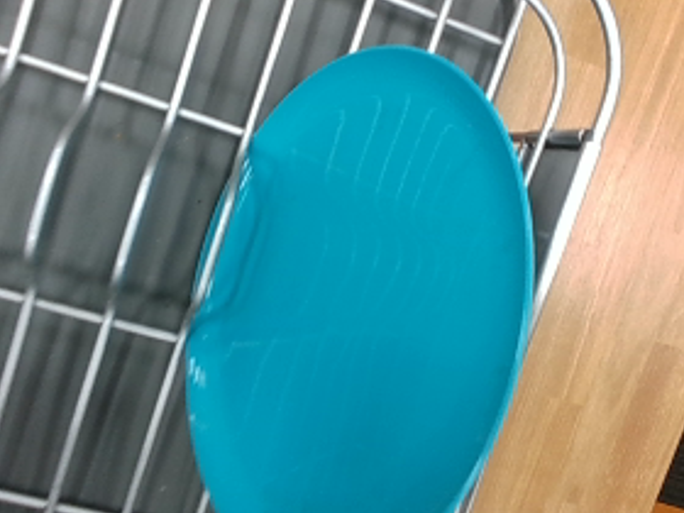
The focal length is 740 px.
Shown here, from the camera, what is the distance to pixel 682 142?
0.389 metres

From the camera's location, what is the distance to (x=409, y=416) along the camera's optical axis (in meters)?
0.222

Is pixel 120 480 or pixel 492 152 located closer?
pixel 492 152

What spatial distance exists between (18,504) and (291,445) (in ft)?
0.468

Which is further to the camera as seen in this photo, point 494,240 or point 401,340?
point 401,340

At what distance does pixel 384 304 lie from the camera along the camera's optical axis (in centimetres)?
24.2

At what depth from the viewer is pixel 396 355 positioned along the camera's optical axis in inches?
9.14

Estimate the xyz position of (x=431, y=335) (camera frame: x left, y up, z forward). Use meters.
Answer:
(-0.026, -0.024, 0.221)

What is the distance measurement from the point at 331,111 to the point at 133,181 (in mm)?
99

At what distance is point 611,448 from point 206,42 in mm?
300

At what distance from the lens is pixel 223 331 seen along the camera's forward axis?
1.012 feet

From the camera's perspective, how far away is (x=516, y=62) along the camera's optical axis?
36.5 centimetres

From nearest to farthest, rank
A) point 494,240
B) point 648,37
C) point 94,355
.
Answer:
point 494,240 → point 94,355 → point 648,37

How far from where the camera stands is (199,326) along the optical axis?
1.020 feet

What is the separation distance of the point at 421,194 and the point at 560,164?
7.0 cm

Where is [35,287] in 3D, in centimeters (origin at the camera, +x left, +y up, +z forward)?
(11.9, -1.2, 29.5)

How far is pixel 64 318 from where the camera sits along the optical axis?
32.4 centimetres

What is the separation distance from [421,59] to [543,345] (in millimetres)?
212

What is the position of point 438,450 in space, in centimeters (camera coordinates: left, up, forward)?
(-2.7, -5.4, 20.8)

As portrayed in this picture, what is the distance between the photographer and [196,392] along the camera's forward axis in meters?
0.306

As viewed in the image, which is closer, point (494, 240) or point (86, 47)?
point (494, 240)

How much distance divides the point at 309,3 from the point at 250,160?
75mm

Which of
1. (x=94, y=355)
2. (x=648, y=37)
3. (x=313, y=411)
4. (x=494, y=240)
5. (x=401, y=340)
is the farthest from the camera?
(x=648, y=37)
